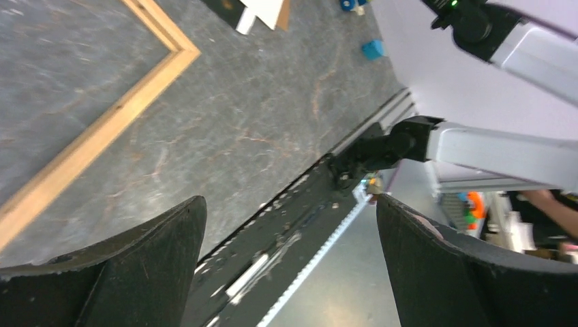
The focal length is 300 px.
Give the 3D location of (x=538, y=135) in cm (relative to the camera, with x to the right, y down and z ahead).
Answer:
(54.0, -6.5, 64.4)

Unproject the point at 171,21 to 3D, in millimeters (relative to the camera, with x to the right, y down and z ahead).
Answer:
(-136, -160, 326)

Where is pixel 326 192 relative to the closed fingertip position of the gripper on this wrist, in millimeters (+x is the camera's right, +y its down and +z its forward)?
(58, 29, 350)

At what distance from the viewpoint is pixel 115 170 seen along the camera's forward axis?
0.943 feet

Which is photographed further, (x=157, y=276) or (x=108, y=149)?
(x=108, y=149)

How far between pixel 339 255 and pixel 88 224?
0.371 metres

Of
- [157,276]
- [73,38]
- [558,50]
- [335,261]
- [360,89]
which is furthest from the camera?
[360,89]

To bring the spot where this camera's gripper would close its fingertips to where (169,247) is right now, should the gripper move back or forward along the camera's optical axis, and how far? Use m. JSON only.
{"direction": "back", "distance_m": 0.046}

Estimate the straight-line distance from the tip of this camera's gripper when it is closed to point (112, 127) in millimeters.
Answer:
219

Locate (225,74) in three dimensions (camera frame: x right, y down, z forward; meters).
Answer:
(-0.090, -0.118, 0.386)

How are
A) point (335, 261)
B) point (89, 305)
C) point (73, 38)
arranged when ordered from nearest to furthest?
point (89, 305) → point (73, 38) → point (335, 261)

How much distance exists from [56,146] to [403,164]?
64.4 centimetres

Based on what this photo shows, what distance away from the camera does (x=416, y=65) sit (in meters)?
0.726

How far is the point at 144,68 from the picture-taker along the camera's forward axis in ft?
1.034

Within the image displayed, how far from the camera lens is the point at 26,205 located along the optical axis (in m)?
0.232

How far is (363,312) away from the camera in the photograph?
20.98 inches

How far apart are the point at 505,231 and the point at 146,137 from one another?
1370mm

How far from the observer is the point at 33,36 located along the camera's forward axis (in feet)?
0.835

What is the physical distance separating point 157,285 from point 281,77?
40.2 centimetres

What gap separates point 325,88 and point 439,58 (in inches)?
13.68

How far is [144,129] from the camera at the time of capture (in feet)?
1.014

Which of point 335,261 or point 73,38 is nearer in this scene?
point 73,38

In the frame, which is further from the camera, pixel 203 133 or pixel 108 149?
pixel 203 133

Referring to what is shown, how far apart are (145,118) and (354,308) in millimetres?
450

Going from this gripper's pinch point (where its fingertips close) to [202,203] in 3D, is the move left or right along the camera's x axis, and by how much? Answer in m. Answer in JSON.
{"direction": "left", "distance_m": 0.042}

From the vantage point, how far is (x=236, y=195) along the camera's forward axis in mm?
380

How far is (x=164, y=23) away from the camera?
0.320 meters
